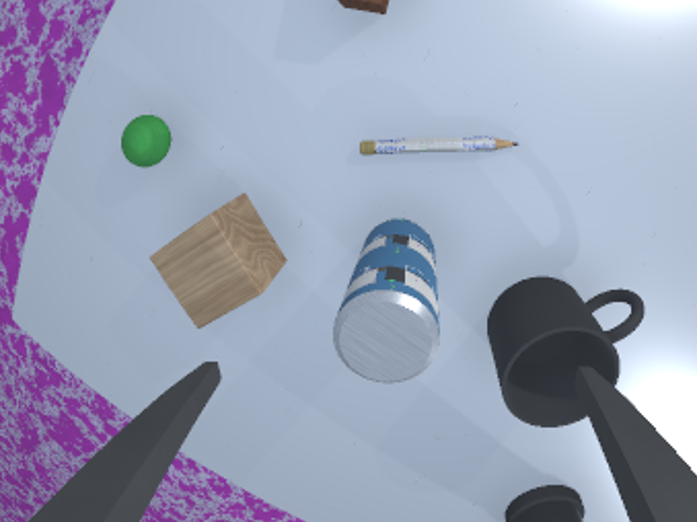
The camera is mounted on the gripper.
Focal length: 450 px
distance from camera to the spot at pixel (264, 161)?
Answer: Approximately 0.33m.
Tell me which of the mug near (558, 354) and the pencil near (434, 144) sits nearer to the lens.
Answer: The pencil.
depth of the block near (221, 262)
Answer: Approximately 0.30m.
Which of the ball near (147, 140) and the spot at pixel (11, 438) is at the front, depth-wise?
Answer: The ball near (147, 140).
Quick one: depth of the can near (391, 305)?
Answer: Approximately 0.21m.
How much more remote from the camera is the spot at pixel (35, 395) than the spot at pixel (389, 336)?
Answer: Approximately 1.24m.
